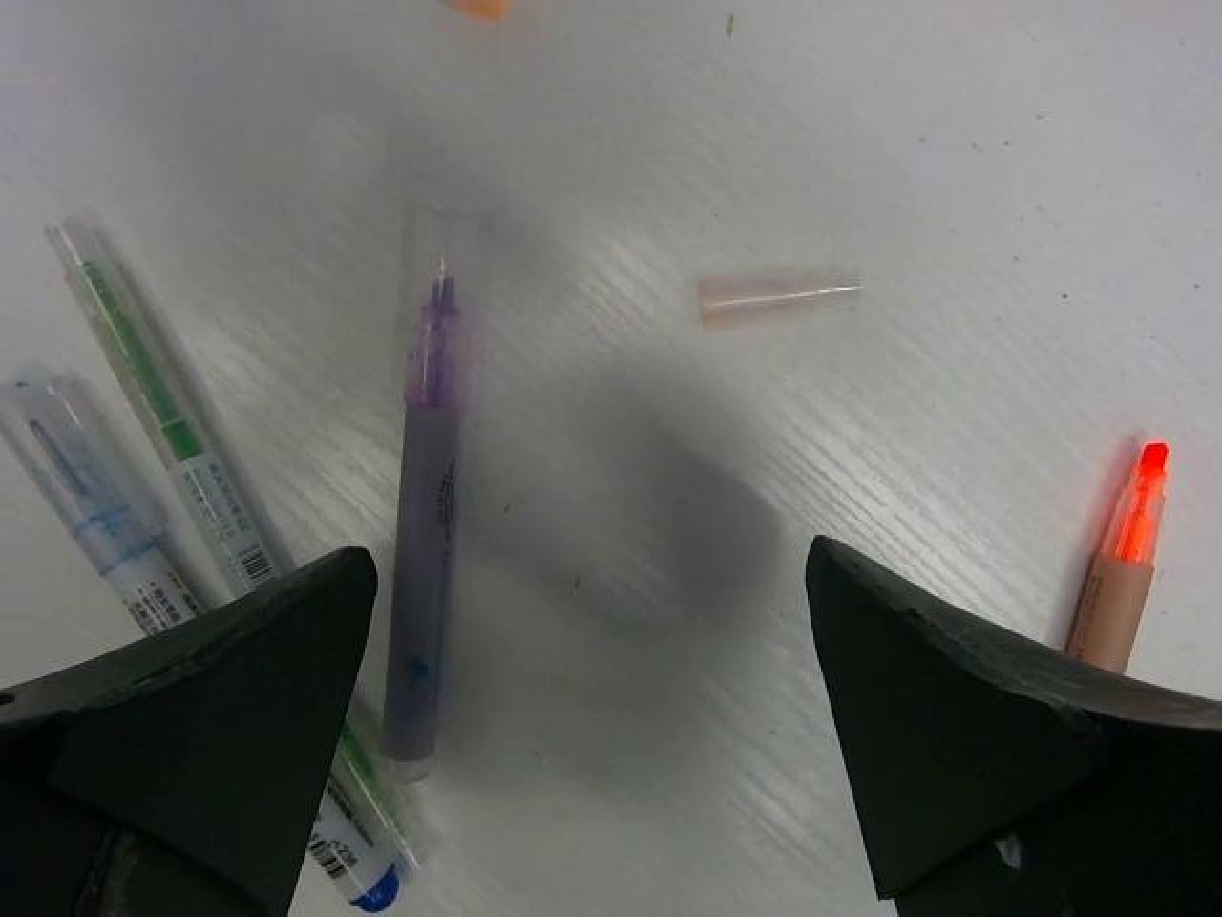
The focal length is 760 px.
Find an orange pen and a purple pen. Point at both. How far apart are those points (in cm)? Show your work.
Orange pen: pixel (1110, 606), depth ≈ 16.2 cm
Purple pen: pixel (447, 243), depth ≈ 15.4 cm
Difference in the image plane ≈ 16.1 cm
Depth difference = 16.2 − 15.4 = 0.8 cm
Distance = √(difference in the image plane² + depth difference²) = √(16.1² + 0.8²) = 16.1 cm
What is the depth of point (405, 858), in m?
0.167
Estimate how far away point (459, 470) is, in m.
0.159
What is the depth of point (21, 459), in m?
0.155
